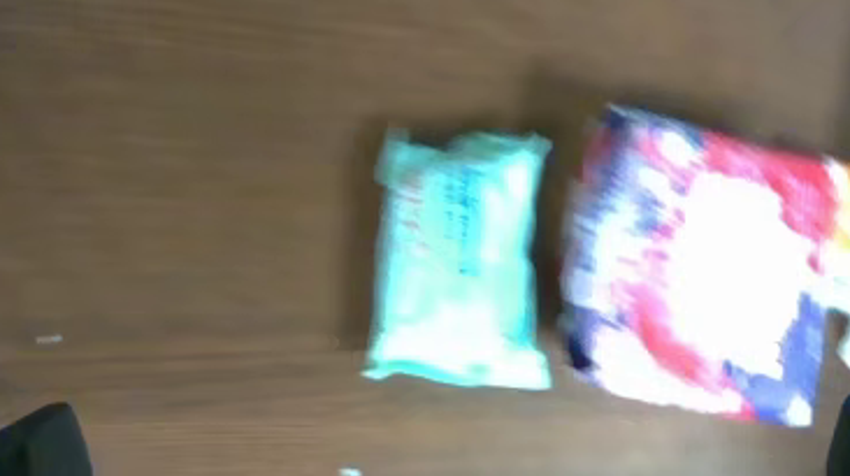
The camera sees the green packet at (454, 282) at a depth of 347 millimetres.
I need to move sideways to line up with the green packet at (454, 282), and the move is 5 millimetres left.
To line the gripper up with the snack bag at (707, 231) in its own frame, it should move 113 millimetres right and 106 millimetres down.
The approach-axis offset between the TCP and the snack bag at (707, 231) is 235 millimetres.
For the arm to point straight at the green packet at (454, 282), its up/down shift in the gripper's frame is 124 millimetres down.
